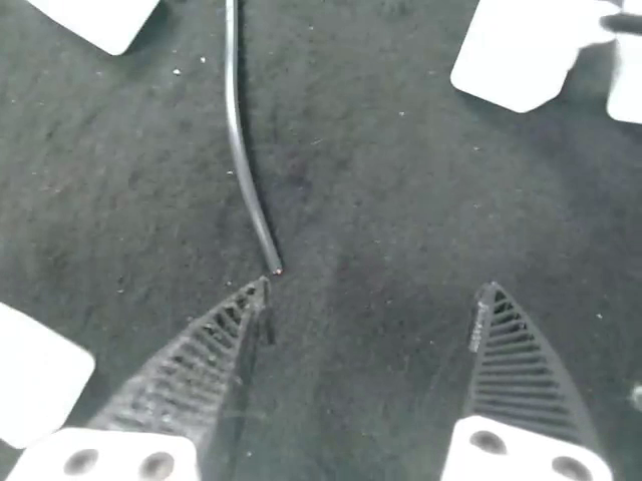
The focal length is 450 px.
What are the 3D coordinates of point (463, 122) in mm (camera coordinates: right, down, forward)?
(50, -38, 154)

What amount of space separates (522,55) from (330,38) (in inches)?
2.52

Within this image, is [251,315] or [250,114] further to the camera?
[250,114]

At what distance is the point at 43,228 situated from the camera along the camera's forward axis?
0.536 ft

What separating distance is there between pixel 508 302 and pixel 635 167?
0.242ft

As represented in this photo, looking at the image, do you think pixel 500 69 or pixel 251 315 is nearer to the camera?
pixel 251 315

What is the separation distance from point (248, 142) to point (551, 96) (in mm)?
103

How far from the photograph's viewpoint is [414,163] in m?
0.154

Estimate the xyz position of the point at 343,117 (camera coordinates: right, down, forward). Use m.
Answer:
(0.010, -0.040, 0.157)

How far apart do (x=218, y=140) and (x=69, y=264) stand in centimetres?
6.8

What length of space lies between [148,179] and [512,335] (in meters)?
0.126

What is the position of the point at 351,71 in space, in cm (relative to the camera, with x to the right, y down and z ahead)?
(1.3, -5.7, 15.8)

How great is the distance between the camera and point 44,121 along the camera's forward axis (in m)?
0.167

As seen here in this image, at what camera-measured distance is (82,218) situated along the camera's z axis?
16.3 centimetres

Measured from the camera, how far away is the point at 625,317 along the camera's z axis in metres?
0.144

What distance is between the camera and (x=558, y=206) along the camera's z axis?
0.149 metres

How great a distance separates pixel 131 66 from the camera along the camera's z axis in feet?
0.544

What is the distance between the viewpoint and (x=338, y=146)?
6.17 inches

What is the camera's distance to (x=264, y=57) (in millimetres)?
162

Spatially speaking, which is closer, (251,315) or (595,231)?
(251,315)

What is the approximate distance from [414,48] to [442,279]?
0.079 meters
